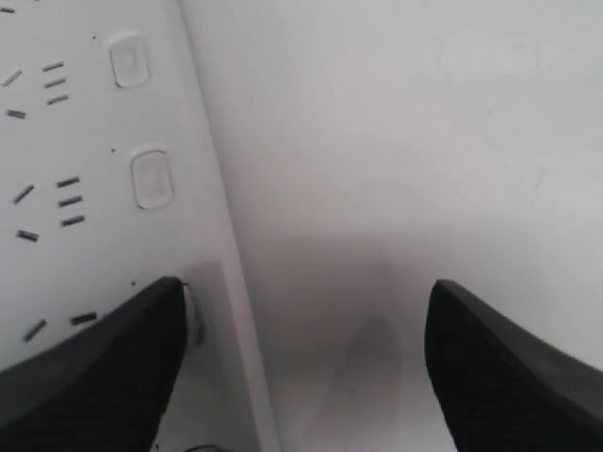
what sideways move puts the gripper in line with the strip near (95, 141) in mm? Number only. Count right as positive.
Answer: -64
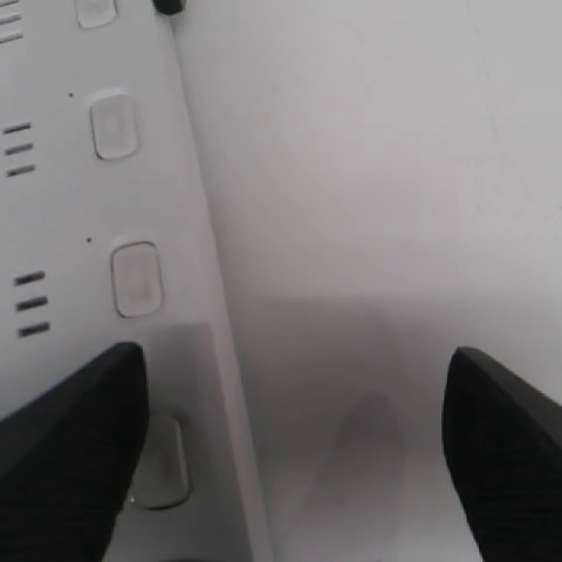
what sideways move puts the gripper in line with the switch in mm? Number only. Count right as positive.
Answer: -27
